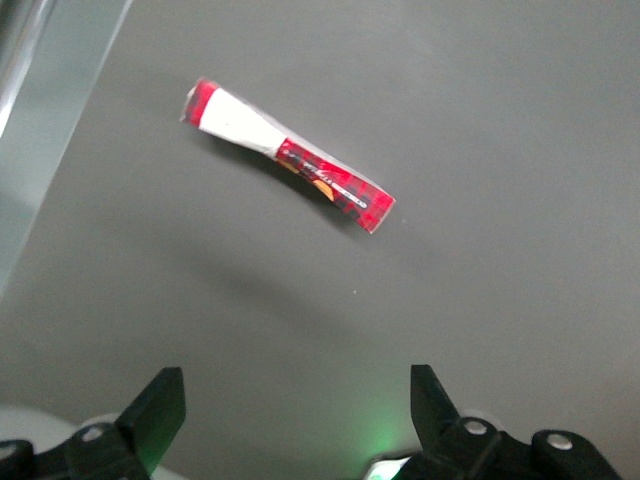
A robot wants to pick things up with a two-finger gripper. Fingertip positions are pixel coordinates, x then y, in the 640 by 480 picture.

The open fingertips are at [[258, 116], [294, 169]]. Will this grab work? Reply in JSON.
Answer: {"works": false, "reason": "too_narrow"}

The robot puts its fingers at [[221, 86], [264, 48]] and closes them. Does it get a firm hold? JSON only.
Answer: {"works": false, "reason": "finger_hits_object"}

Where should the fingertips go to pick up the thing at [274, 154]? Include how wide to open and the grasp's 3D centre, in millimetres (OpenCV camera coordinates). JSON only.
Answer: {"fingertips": [[281, 175], [307, 131]], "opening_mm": 49, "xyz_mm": [-28, -89, 379]}

